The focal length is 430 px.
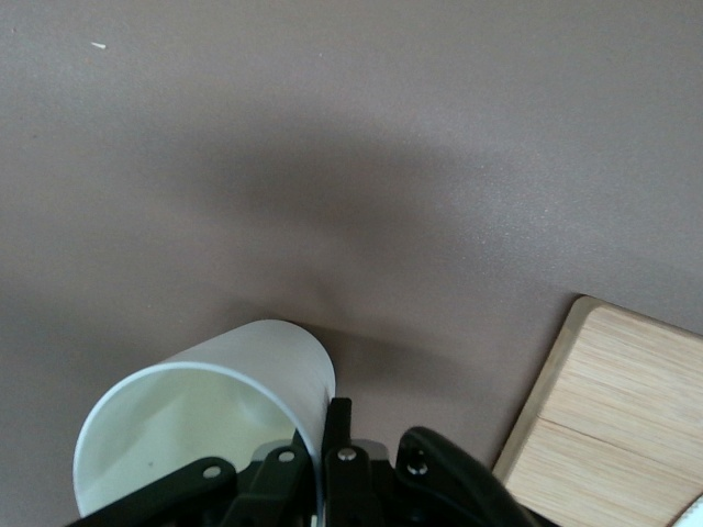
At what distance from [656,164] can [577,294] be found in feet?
0.192

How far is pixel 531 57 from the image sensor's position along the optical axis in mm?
162

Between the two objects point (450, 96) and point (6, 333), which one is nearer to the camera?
point (450, 96)

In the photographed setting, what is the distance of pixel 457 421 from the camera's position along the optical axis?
19.1 centimetres

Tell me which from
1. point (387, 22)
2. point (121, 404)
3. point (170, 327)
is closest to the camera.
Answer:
point (121, 404)

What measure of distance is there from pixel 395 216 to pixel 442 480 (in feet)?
0.342

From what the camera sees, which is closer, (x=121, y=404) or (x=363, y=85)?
(x=121, y=404)

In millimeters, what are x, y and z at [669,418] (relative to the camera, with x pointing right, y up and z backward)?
(124, -60, -165)

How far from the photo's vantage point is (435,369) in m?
0.188

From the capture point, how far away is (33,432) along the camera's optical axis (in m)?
0.217

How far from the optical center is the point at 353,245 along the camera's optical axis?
18.2 centimetres

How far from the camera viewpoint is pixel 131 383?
0.124 meters

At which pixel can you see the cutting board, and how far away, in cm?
(615, 423), 16.8 cm

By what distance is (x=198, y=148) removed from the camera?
18.2 centimetres

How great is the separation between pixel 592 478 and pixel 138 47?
26.1 centimetres

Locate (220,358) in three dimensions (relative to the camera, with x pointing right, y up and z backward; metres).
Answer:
(-0.039, -0.027, -0.123)

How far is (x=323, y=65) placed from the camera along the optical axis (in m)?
0.171
